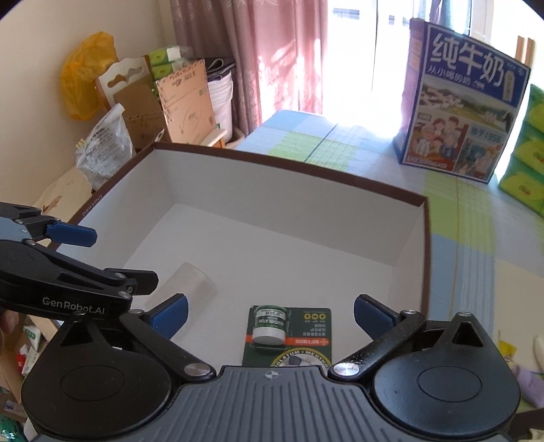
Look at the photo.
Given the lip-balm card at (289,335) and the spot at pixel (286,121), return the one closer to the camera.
The closer one is the lip-balm card at (289,335).
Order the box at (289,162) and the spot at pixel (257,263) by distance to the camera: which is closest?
The box at (289,162) is nearer.
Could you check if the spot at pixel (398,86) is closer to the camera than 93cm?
no
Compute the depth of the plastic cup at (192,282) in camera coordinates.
Roughly 27.2cm.
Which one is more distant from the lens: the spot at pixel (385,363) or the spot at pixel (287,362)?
The spot at pixel (287,362) sits farther back.
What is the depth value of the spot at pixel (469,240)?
Looks like 30.4cm.
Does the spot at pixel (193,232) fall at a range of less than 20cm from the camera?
no
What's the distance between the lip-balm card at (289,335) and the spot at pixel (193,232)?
Somewhere around 19.3cm.
